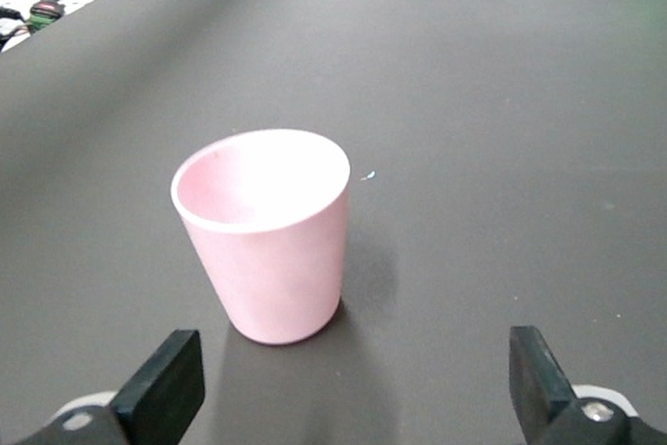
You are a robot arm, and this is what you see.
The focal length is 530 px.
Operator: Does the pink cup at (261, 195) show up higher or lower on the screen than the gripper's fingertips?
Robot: higher
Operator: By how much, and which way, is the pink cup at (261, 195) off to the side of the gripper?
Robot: 57 mm left
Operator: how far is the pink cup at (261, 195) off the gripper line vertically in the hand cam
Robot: 37 mm up
